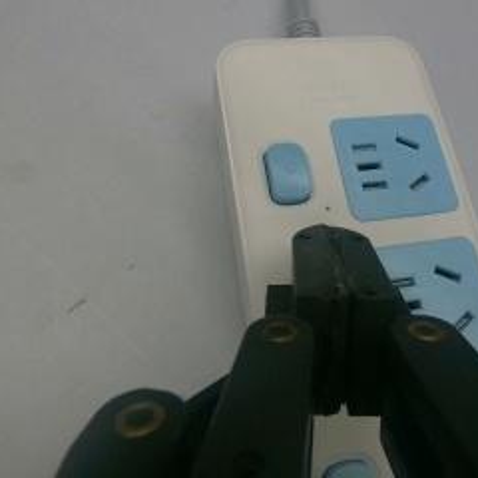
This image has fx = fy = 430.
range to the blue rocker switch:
12.2 centimeters
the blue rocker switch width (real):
1.2 centimeters
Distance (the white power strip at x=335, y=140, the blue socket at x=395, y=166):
1.9 centimeters
